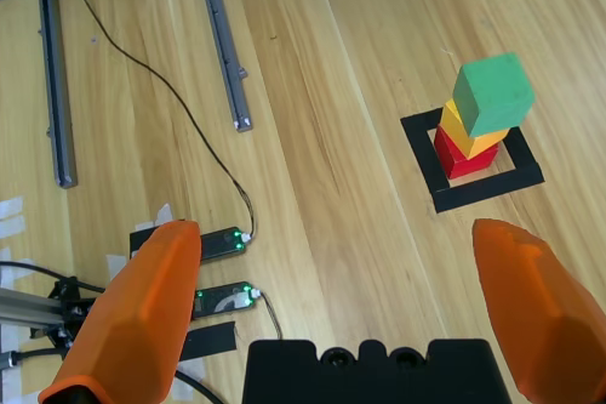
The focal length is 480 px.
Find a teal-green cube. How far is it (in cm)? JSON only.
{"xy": [492, 90], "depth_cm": 33.0}
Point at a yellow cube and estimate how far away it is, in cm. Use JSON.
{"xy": [470, 146], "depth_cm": 37.9}
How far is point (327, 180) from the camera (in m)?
0.452
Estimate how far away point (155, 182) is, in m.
0.472
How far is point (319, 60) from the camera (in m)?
0.496
